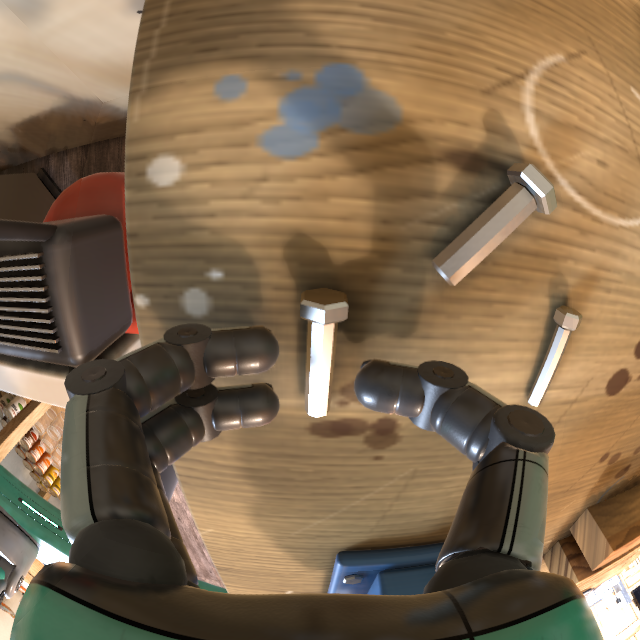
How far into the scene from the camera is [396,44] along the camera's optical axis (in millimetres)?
82

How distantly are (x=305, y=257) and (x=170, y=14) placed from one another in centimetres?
11.5

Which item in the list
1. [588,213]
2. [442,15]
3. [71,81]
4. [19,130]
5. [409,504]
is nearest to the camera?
[442,15]

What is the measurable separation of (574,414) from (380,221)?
166 millimetres

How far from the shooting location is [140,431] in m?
0.06

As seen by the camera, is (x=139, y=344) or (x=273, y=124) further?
(x=139, y=344)

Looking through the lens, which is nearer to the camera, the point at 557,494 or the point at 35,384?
the point at 557,494

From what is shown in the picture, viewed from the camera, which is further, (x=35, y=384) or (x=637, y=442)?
(x=35, y=384)

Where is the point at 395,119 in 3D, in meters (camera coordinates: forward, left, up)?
(0.094, -0.026, 0.069)

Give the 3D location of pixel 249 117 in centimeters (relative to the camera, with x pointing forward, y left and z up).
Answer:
(9.3, 2.4, 6.9)

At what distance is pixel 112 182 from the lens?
17.75 inches

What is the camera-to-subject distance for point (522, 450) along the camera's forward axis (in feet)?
0.21

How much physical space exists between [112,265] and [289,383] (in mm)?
409

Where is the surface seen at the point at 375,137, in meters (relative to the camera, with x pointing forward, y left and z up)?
(0.096, -0.019, 0.062)

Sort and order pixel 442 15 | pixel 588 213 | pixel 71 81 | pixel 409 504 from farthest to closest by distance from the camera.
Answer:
pixel 71 81, pixel 409 504, pixel 588 213, pixel 442 15

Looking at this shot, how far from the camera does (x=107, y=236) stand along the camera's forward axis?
1.236 feet

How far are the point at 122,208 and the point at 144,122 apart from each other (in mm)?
468

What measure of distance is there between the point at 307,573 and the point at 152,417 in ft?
0.71

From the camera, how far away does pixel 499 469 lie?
60 mm

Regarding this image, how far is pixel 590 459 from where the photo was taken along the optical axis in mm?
167

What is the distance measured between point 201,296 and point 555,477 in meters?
0.26

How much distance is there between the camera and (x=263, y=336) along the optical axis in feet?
0.33

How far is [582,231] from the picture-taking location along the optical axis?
0.11 meters
